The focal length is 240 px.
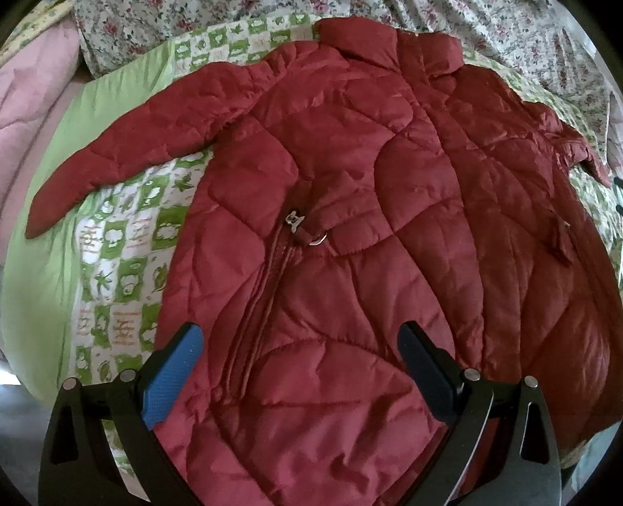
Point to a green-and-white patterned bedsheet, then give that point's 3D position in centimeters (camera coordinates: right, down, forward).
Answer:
(126, 248), at (-19.9, -0.5, 20.6)

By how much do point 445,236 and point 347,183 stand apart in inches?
3.43

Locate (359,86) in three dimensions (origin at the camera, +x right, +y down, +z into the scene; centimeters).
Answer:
(6.2, -20.8, 24.7)

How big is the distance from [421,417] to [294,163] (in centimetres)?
21.8

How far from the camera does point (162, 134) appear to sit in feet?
0.777

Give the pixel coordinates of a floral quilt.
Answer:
(508, 28)

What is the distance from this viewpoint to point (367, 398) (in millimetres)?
126

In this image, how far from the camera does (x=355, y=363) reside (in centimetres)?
13.8

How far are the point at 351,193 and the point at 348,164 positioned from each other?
1.18 inches

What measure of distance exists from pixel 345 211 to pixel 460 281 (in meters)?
0.100

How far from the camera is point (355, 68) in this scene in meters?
0.282

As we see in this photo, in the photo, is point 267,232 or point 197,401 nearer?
point 197,401

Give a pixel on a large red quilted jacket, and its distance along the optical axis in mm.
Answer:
(370, 233), 166 mm

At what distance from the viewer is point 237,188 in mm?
188

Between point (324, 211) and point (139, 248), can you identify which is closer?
point (324, 211)

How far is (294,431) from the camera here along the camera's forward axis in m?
0.108

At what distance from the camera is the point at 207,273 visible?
0.511ft

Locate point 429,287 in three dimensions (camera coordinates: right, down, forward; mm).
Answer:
(81, 23, 153)

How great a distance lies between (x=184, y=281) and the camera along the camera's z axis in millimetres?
151

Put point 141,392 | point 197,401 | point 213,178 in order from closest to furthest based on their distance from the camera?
1. point 141,392
2. point 197,401
3. point 213,178
